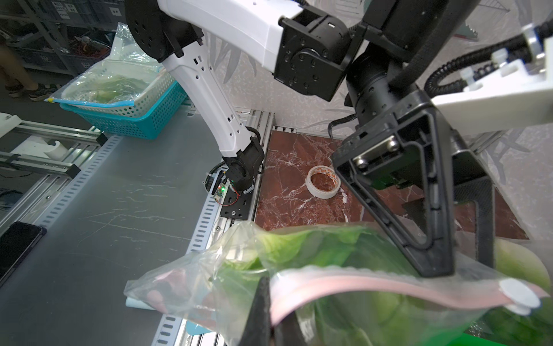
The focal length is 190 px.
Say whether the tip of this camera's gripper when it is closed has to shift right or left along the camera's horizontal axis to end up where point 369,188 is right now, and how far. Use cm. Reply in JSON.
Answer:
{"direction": "right", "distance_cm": 6.6}

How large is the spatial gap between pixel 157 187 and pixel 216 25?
439 mm

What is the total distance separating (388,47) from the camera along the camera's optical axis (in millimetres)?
167

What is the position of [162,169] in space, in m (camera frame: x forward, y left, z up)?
(0.565, 0.313, 0.013)

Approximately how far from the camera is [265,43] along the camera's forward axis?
206 mm

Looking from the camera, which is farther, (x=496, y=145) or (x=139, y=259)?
(x=496, y=145)

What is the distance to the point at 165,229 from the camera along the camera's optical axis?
467mm

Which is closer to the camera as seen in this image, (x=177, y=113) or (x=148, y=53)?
(x=148, y=53)

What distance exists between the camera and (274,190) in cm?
54.8

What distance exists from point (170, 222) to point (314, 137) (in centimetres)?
50.3

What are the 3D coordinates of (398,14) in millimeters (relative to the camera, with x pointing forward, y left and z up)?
(153, -101, 117)

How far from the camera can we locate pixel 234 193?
52.2 cm

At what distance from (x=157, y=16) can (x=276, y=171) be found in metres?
0.416

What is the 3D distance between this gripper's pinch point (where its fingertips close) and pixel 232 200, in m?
0.428

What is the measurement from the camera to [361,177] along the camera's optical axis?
0.134 m

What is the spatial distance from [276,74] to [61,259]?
0.575 meters

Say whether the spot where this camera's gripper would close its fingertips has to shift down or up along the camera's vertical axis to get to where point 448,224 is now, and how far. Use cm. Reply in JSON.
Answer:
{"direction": "up", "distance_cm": 2.7}

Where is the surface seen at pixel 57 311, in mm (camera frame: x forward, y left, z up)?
(371, 407, -244)

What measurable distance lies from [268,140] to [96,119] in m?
0.503

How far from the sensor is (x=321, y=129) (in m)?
0.758

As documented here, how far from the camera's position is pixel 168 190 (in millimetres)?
527

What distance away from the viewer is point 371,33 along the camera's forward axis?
0.553 ft

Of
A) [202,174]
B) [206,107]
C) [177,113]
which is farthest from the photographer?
[177,113]

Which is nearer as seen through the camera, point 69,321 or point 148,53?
point 148,53

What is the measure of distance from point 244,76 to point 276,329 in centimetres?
69.2

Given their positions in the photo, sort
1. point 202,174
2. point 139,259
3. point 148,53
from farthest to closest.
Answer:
1. point 202,174
2. point 139,259
3. point 148,53

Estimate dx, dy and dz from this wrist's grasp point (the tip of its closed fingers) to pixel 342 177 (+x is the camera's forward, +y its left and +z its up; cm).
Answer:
(4.3, -5.1, 4.9)
